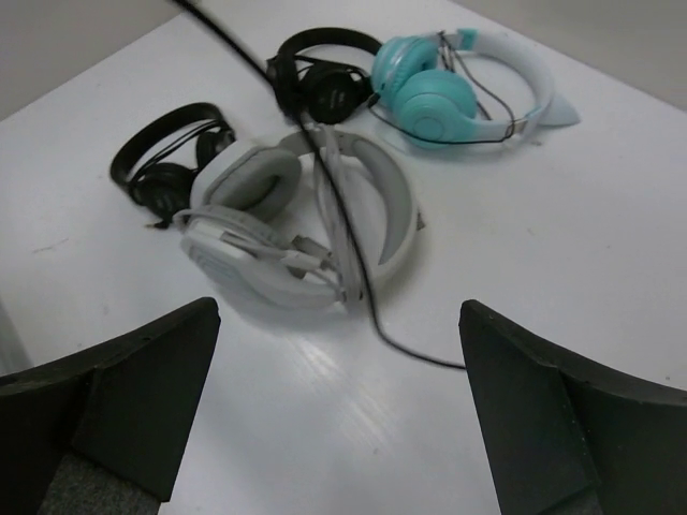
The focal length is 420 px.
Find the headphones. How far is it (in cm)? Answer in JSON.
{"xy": [330, 91], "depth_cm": 48.1}
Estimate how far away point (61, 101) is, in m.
0.598
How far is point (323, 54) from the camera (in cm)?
58.2
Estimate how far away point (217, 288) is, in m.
0.430
